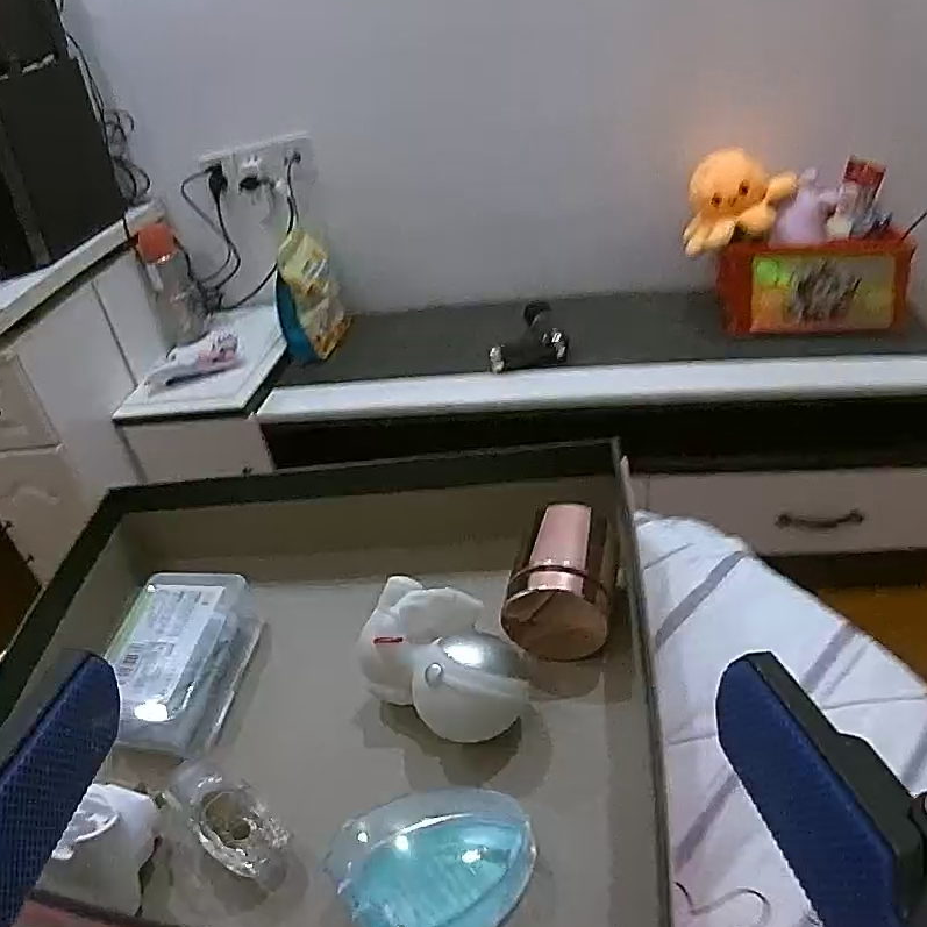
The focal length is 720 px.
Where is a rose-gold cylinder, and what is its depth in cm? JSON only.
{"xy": [562, 600], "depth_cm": 27.5}
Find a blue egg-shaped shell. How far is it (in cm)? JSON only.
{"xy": [434, 869], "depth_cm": 22.0}
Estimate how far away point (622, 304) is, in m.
1.25
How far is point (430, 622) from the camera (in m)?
0.27
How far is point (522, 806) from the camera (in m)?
0.24
